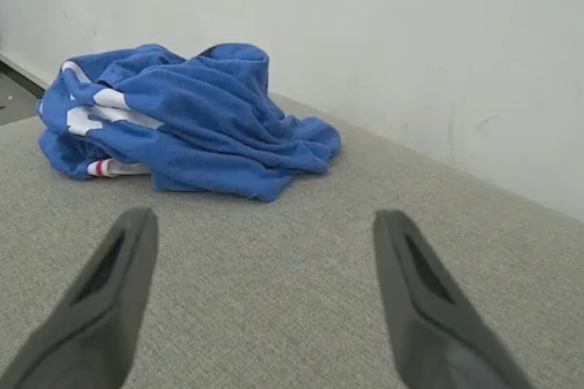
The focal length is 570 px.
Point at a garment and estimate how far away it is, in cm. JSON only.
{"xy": [165, 116], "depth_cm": 38.7}
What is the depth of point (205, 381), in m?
0.259
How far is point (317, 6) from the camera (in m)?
0.720
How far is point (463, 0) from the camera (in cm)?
57.1
